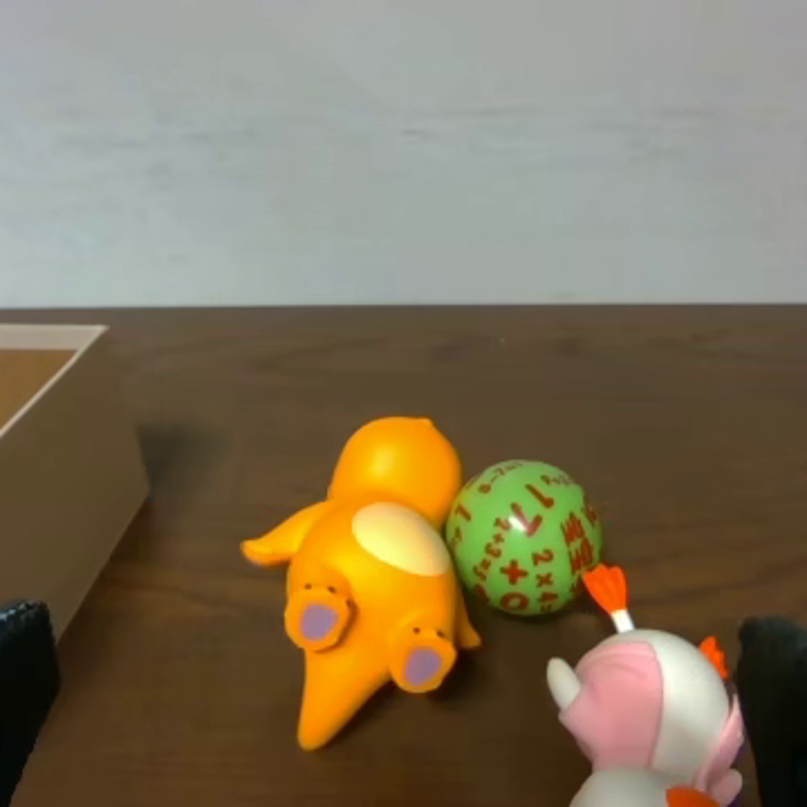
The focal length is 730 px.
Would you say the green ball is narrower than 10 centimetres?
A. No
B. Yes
B
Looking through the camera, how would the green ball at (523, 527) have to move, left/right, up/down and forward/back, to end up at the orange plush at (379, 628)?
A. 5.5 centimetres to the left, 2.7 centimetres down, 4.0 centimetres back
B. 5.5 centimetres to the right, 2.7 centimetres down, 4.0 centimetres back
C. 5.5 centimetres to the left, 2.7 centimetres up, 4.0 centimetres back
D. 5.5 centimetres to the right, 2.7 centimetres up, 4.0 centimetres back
A
